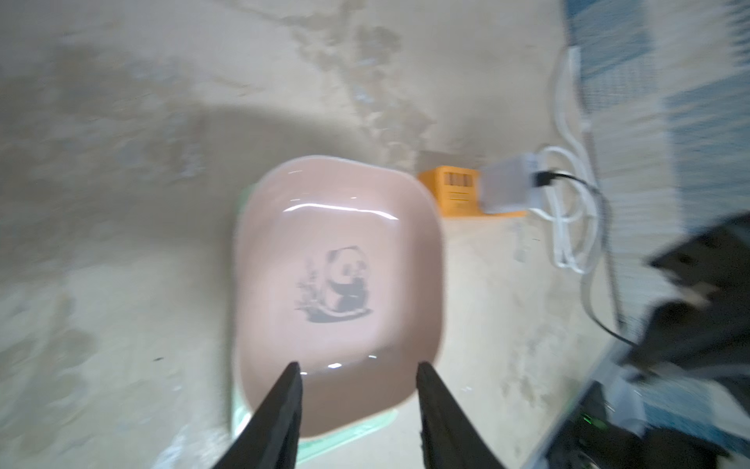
In which direction, left or right, would the white adapter travel across the frame if it were taken away from the middle? -> right
If a printed copy of the photo were rotated by 180 degrees twice, where would the white adapter be, left or right? -> right
